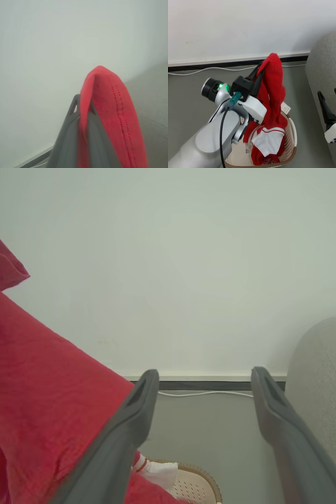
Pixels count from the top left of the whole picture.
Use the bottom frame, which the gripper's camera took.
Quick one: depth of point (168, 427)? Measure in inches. Its depth is about 27.4 in.
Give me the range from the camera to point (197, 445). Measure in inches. About 24.2 in.
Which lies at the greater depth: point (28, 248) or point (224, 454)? I think point (28, 248).
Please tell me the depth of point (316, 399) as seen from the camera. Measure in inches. Point (316, 399) sits about 12.0 in away.
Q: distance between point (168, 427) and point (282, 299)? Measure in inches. ~19.4 in
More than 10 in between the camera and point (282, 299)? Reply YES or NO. YES
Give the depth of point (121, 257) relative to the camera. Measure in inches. Approximately 24.5 in.
